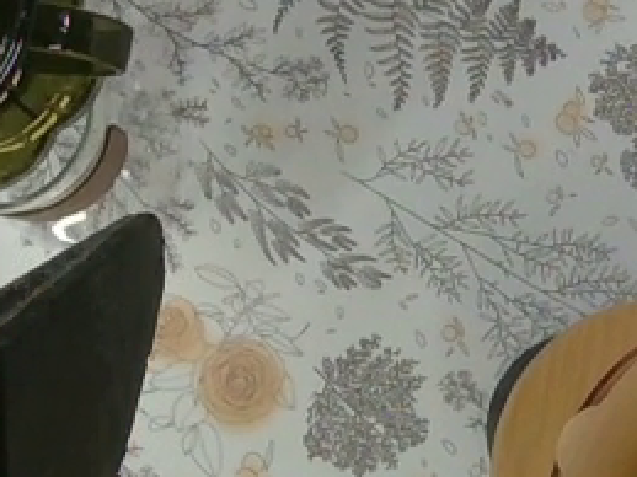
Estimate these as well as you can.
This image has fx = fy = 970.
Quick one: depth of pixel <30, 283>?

About 0.123 metres.

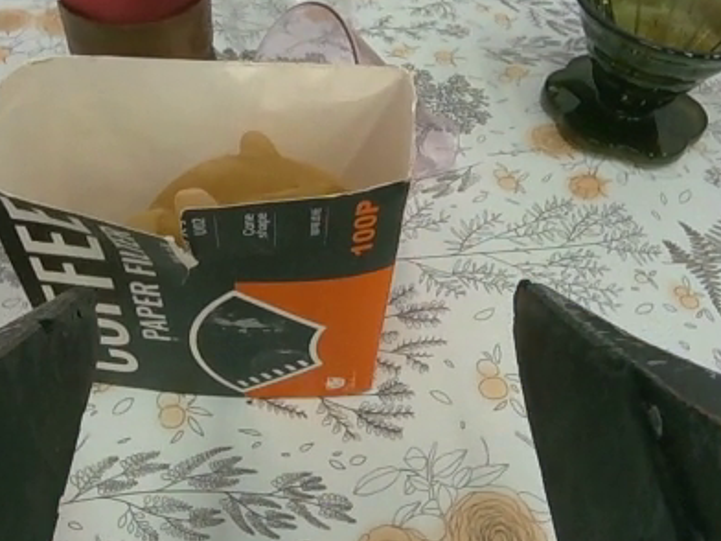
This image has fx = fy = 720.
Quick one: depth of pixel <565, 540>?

About 0.128 metres.

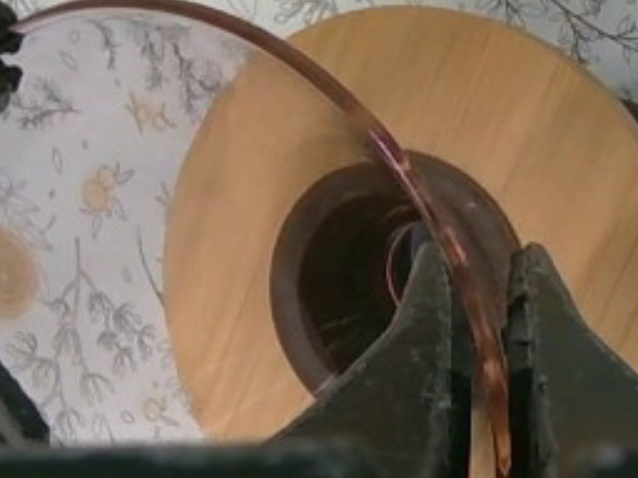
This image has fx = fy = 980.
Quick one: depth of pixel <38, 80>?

About 0.165 metres.

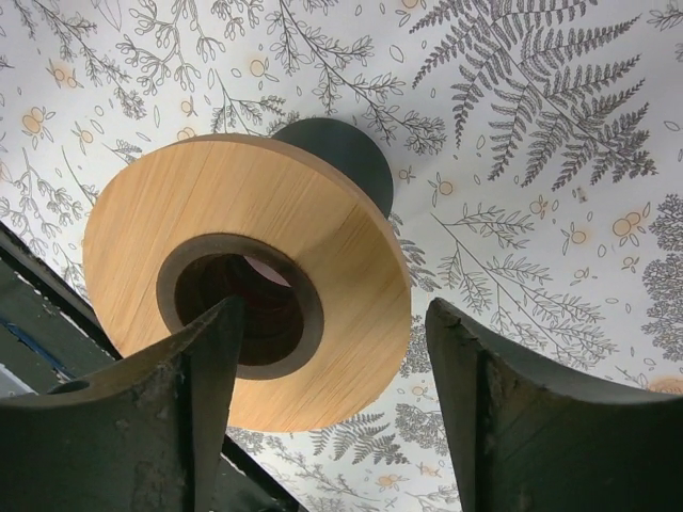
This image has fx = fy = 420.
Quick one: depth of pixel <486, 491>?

About 0.090 metres.

